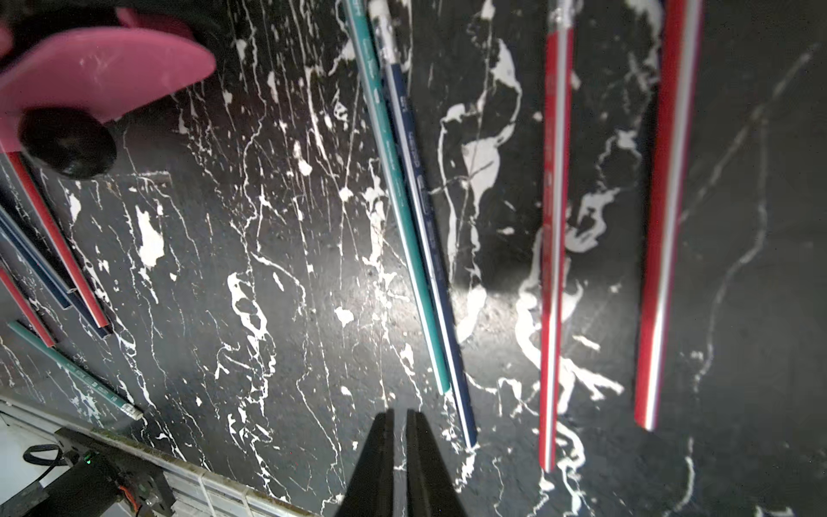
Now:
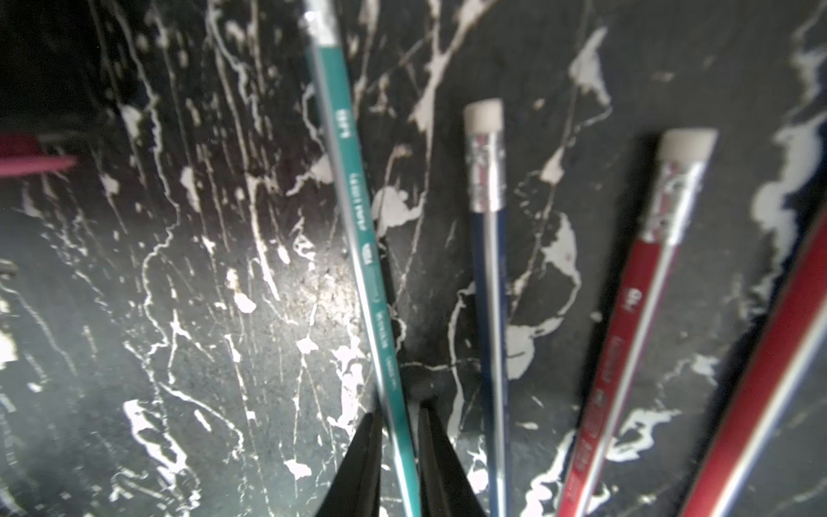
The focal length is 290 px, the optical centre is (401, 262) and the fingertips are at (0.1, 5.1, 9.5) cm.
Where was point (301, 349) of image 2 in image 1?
[342, 197]
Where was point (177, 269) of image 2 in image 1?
[264, 151]
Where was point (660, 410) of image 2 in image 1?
[603, 191]
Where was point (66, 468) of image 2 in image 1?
[187, 352]
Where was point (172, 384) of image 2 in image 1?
[259, 251]
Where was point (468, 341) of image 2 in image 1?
[453, 161]
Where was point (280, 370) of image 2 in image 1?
[329, 221]
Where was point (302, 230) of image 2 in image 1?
[338, 98]
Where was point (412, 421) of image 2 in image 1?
[423, 246]
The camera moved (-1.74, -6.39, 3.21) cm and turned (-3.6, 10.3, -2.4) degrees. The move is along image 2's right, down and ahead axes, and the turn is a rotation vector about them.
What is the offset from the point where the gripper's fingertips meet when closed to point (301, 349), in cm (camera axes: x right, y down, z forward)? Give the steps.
Match in image 1: (342, 197)
Lens distortion: small
Without the rotation = (342, 197) rotated by (3.6, -10.3, 2.4) degrees = (287, 170)
Disparity in y = 170 - 349 = -179 px
Pixels from centre = 170 - 262 = -92 px
Depth = (focal length × move down - pixels from centre × move ahead) / disparity = (290 × (-6.39) - (-92) × 3.21) / (-179) = (-1853.1 - (-295.32)) / (-179) = -1557.78 / (-179) = 8.7 cm
Right of the camera ≈ -3.0 cm
Down from the camera ≈ 2.4 cm
From the fingertips = (right, down, depth) - fingertips = (-3.0, 2.4, 8.7) - (0.1, 5.1, 9.5) = (-3.1, -2.7, -0.8) cm
If I closed now, would that point be between the fingertips? no
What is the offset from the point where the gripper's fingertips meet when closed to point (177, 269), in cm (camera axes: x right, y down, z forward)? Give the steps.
Match in image 1: (264, 151)
Lens distortion: small, but non-square pixels can throw off triangulation
Depth by eye ≈ 9.1 cm
Right of the camera = (x - centre x) × depth / focal length = (177 - 401) × 9.1 / 290 = -7.0 cm
Down from the camera = (y - centre y) × depth / focal length = (269 - 262) × 9.1 / 290 = 0.2 cm
From the fingertips = (right, down, depth) - fingertips = (-7.0, 0.2, 9.1) - (0.1, 5.1, 9.5) = (-7.1, -4.9, -0.4) cm
If I closed now, would that point be between the fingertips? no
